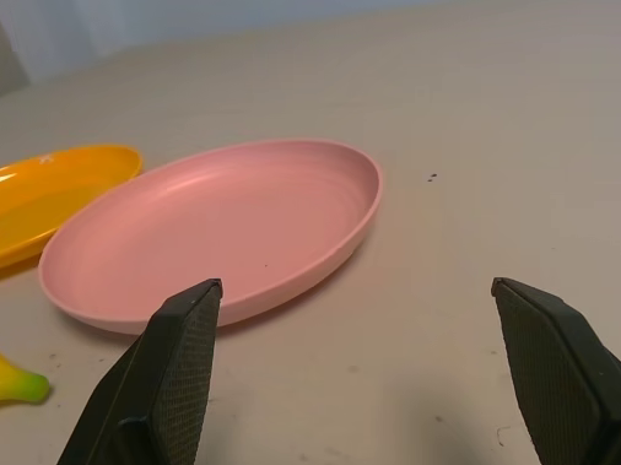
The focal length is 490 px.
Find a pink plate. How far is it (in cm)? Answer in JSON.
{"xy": [219, 232], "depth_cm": 29.4}
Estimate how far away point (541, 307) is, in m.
0.103
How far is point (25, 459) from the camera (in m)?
0.184
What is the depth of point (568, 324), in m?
0.096
